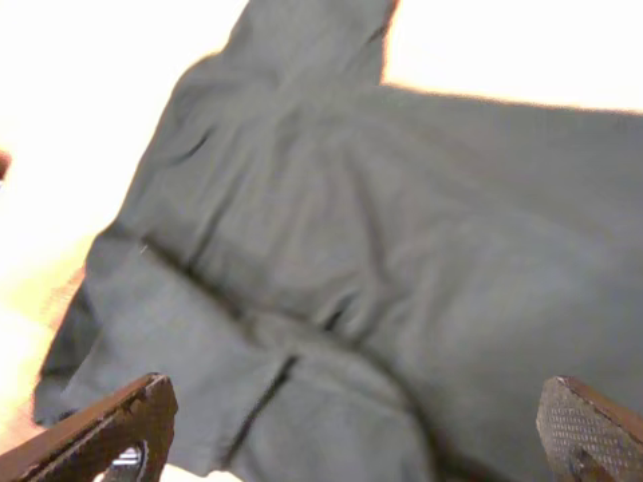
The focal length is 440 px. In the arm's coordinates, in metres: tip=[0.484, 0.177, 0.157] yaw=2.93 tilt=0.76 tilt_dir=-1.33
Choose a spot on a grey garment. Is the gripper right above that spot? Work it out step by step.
Grey garment: pixel (385, 252)
Where the gripper would land: (473, 366)
Offset right in the image ≈ -0.053 m
Offset up in the image ≈ 0.070 m
Image right, in the arm's axes = (cos(yaw), sin(yaw)) = (cos(2.93), sin(2.93)) = (-0.978, 0.210)
Image up, in the arm's axes = (-sin(yaw), cos(yaw)) = (-0.210, -0.978)
Move = offset right * image right + offset up * image up = -0.053 * (-0.978, 0.210) + 0.070 * (-0.210, -0.978) = (0.037, -0.080) m
Target = tip + move = (0.484, 0.177) + (0.037, -0.080) = (0.521, 0.097) m
Distance to move = sqrt(0.037^2 + (-0.080)^2) = 0.088 m
Lined up (within 0.02 m)? 0.088 >= 0.02, so no
